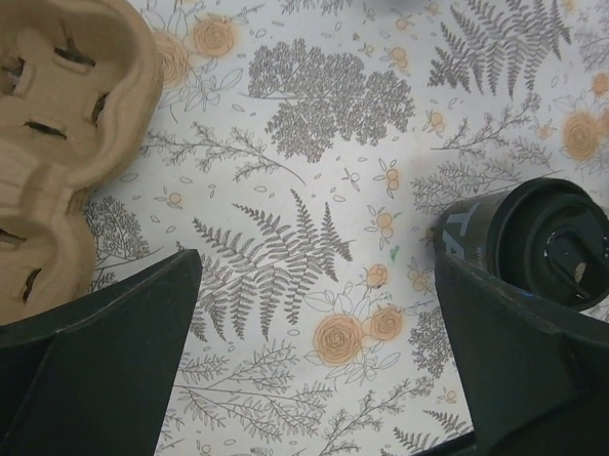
Question: If the black coffee cup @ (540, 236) were pushed to the left in the image, would it end up nearer the photo's centre?
Answer: yes

Question: If something were placed exactly halfway between the brown pulp cup carrier and the black coffee cup, would it appear to the right of the brown pulp cup carrier?
Answer: yes

Question: To get rid of the brown pulp cup carrier with a single half-width crop, which side should I cut away, left or right?
Answer: left

Question: Holding the black lid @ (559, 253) still, which way must the gripper be shifted, left or right as the camera sees it, to end up at the black lid?
Answer: right

Question: Fill the blank with right or left so the sentence is incorrect for the camera view: 'The gripper is not to the ___ of the black lid.'
Answer: left

